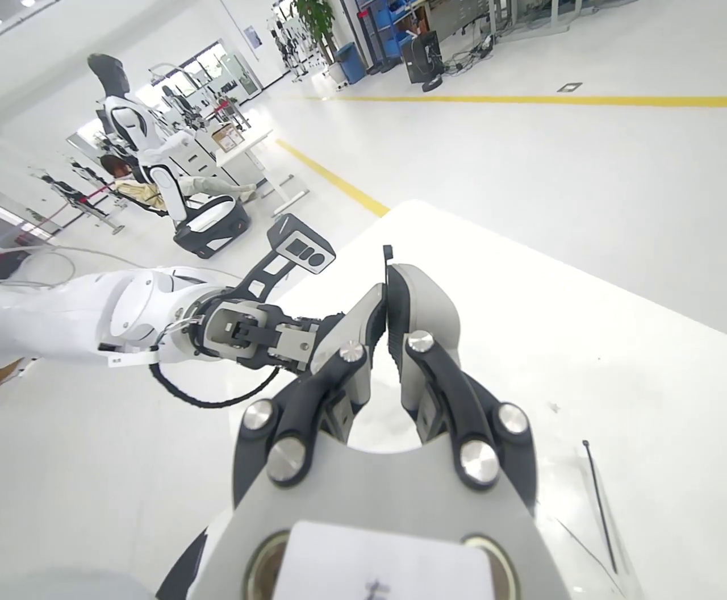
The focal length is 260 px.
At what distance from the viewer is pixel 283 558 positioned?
45mm

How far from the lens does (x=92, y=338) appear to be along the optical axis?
0.263 meters

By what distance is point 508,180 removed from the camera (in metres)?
1.579

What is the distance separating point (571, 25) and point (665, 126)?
2.136 metres

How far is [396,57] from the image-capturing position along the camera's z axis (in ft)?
13.354

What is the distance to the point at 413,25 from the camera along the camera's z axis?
3318 mm

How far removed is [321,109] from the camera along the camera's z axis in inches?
177.79

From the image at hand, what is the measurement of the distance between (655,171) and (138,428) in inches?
126.42

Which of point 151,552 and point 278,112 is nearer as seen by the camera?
point 151,552

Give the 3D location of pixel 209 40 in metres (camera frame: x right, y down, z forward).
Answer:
(-3.533, -4.814, 5.072)

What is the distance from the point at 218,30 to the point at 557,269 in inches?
305.66

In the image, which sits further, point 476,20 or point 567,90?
point 476,20

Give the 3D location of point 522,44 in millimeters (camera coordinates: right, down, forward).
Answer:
(1483, -2561, 2747)

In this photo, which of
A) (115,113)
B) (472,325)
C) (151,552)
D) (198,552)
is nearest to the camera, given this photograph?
(472,325)

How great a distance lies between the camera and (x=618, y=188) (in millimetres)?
1227

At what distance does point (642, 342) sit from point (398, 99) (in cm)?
386.9

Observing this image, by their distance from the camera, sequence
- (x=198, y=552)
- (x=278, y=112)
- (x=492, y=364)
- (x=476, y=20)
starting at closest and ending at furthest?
(x=492, y=364)
(x=198, y=552)
(x=476, y=20)
(x=278, y=112)

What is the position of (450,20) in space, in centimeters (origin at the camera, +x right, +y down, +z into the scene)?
(84.1, -338.1, 329.5)

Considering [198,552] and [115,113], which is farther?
[115,113]

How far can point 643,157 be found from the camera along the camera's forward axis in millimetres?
1271

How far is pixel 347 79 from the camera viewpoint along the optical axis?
459.0 centimetres

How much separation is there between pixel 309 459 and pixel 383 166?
8.508 feet

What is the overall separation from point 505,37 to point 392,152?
2120mm
